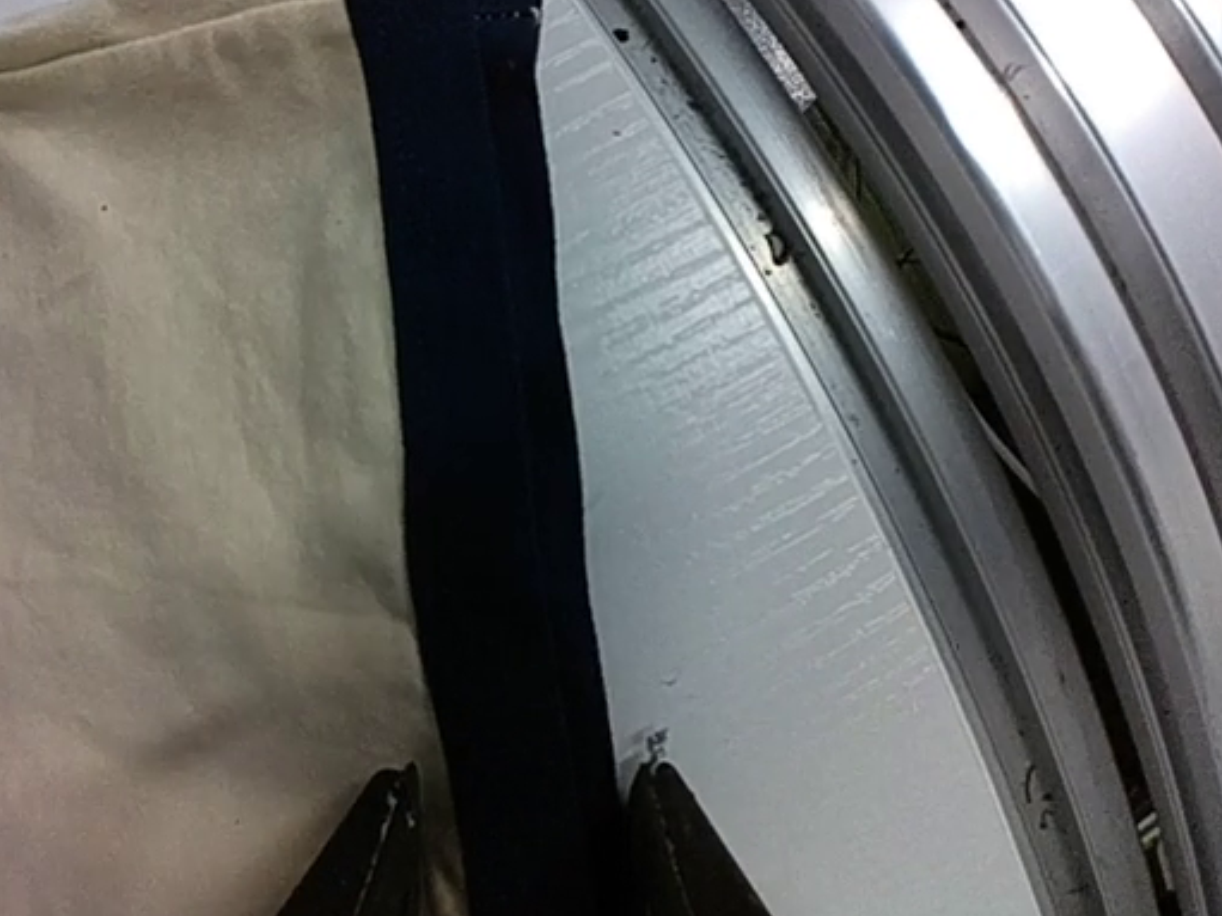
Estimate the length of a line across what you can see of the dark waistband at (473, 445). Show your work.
Actual size ≈ 2.1 cm
Edge pixels: (405, 453), (574, 434)
Apparent size = sqrt((574 - 405)^2 + (453 - 434)^2) = 170 px
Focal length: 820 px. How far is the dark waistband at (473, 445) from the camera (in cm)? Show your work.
Distance = focal length * actual size / apparent size = 820 * 2.1 / 170 = 10.1 cm
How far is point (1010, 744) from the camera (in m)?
0.090
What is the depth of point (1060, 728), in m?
0.089
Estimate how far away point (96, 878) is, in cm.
9.7
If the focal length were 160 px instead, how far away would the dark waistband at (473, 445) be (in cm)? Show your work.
Distance = focal length * actual size / apparent size = 160 * 2.1 / 170 = 2.0 cm
